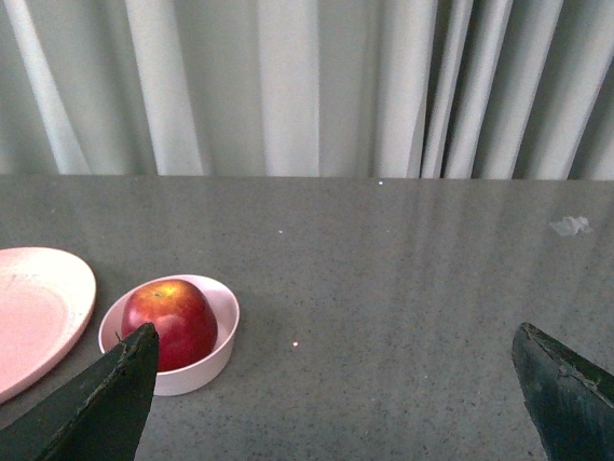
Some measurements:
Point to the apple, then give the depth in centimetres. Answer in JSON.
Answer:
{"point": [173, 321], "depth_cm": 34.1}
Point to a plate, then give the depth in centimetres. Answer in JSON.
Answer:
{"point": [9, 327], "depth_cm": 41.8}
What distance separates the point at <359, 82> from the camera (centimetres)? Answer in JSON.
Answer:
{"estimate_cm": 65.4}
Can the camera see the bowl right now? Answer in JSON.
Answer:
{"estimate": true}
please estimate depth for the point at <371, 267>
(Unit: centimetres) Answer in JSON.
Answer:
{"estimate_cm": 51.3}
